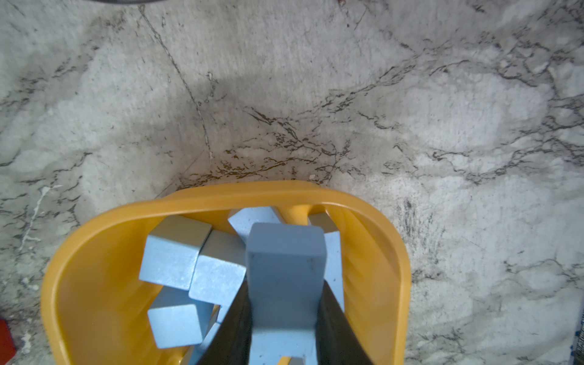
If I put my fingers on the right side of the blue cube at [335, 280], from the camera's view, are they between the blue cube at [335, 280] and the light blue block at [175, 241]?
no
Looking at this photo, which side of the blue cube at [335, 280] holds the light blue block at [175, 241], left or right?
left
